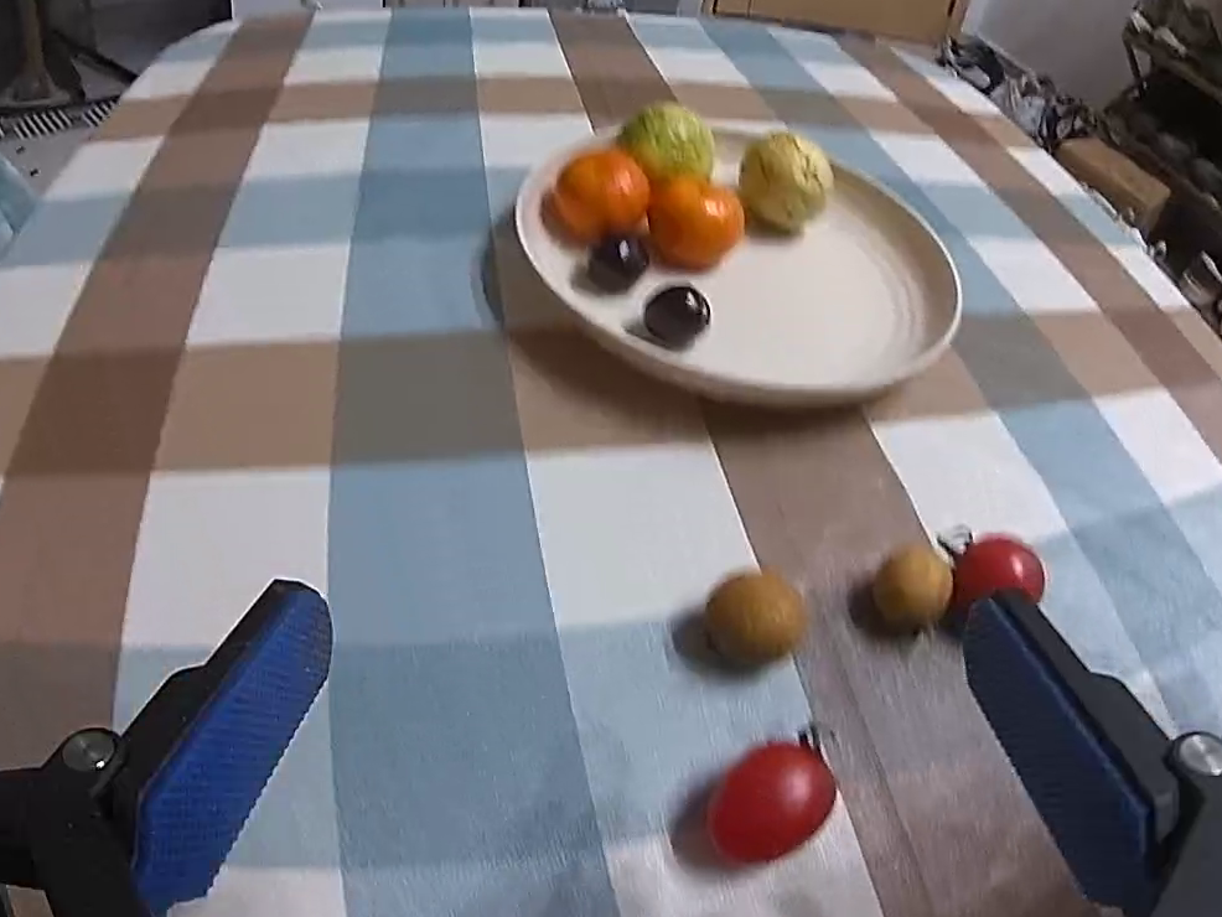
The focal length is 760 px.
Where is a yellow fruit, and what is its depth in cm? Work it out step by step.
Pixel: (787, 181)
Edge pixels: (759, 231), (805, 139)
Apparent size = sqrt((805 - 759)^2 + (231 - 139)^2) = 103 px
Real size: about 5.9 cm
Distance from the camera = focal length * real size / apparent size = 760 * 5.9 / 103 = 43.5 cm
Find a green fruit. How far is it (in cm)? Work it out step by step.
Pixel: (667, 140)
Edge pixels: (617, 141), (714, 139)
Apparent size = sqrt((714 - 617)^2 + (141 - 139)^2) = 97 px
Real size: about 5.4 cm
Distance from the camera = focal length * real size / apparent size = 760 * 5.4 / 97 = 42.3 cm
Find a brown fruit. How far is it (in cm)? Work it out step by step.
Pixel: (756, 615)
Edge pixels: (702, 636), (806, 601)
Apparent size = sqrt((806 - 702)^2 + (636 - 601)^2) = 110 px
Real size: about 3.6 cm
Distance from the camera = focal length * real size / apparent size = 760 * 3.6 / 110 = 24.9 cm
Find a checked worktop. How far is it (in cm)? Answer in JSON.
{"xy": [419, 460], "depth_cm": 29.2}
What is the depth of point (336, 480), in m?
0.277
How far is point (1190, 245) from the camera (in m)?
1.610
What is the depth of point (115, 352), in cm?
30.0
